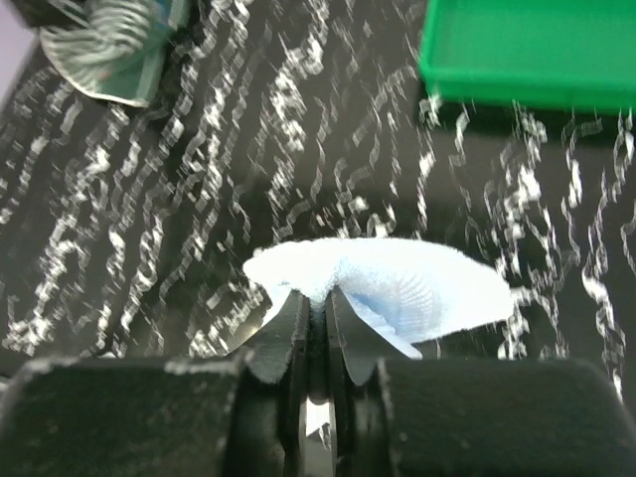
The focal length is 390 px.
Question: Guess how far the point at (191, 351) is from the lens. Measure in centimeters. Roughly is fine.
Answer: 48 cm

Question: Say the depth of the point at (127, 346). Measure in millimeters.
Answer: 495 mm

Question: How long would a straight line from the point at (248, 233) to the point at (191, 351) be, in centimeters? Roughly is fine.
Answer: 16 cm

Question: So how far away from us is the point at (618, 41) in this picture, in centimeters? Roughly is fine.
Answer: 51 cm

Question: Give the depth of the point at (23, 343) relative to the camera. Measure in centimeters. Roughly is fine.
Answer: 52 cm

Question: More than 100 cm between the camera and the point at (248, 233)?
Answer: No

